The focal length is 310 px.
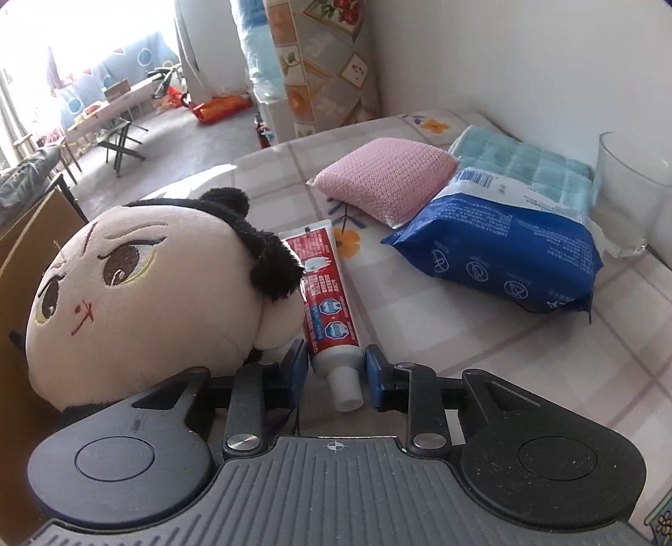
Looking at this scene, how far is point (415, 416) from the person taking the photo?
0.070 metres

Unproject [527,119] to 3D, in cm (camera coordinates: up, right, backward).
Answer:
(18.0, 21.7, -27.9)

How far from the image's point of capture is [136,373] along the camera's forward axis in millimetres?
88

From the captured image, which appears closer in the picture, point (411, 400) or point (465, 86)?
point (411, 400)

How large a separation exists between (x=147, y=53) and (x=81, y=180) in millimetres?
1635

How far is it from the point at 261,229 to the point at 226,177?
117 millimetres

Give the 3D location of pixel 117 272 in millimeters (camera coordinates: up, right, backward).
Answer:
(2, -83, -98)

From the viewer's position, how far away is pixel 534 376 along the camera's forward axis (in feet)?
0.452

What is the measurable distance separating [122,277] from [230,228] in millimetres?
50

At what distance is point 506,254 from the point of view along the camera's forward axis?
0.150m

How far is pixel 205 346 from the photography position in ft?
0.343

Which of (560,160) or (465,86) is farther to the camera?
(465,86)

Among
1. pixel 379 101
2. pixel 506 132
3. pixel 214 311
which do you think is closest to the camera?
pixel 214 311

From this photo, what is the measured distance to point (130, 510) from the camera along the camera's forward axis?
0.114ft

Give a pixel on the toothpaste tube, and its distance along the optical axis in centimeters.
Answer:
(329,294), 15.1 centimeters

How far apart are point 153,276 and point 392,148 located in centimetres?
21.3

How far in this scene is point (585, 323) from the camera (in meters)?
0.149

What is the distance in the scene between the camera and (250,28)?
0.617 meters
